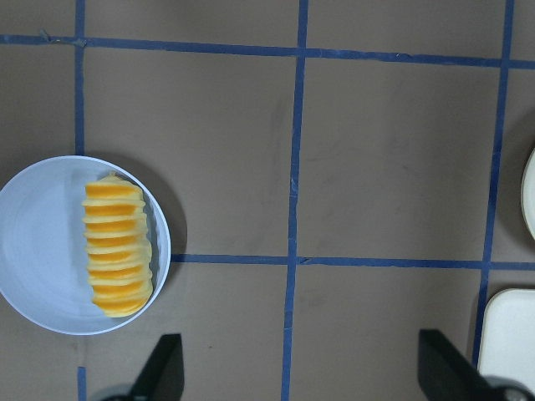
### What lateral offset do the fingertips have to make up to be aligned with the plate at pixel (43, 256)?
For the plate at pixel (43, 256): 10.9 in to the left.

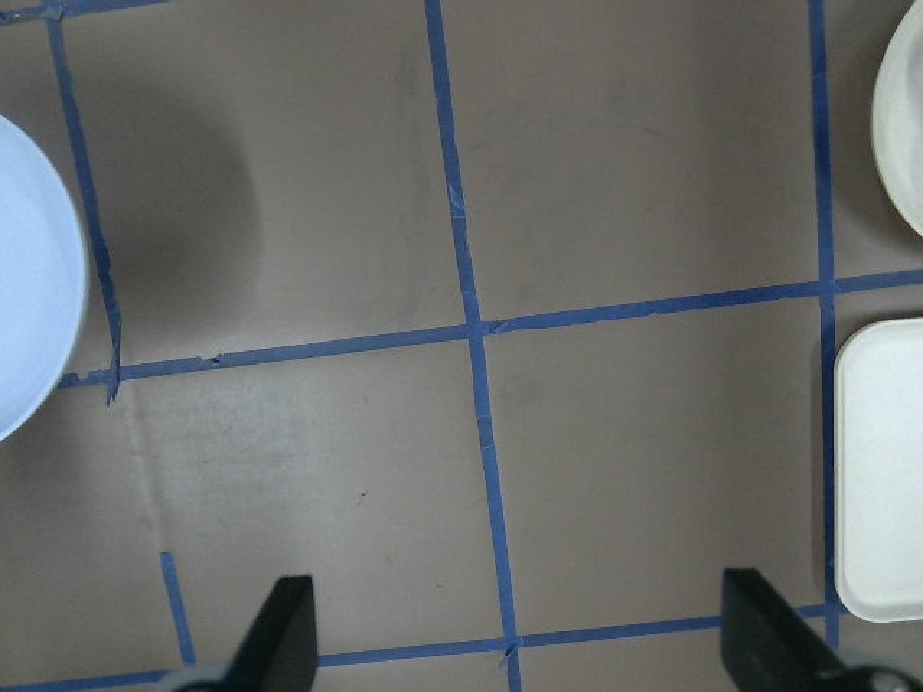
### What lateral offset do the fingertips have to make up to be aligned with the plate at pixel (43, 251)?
For the plate at pixel (43, 251): 11.4 in to the left.

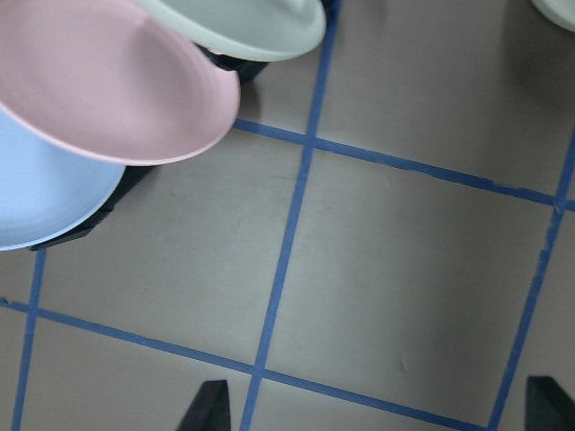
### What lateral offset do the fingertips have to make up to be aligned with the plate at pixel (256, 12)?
For the plate at pixel (256, 12): 2.9 in to the left.

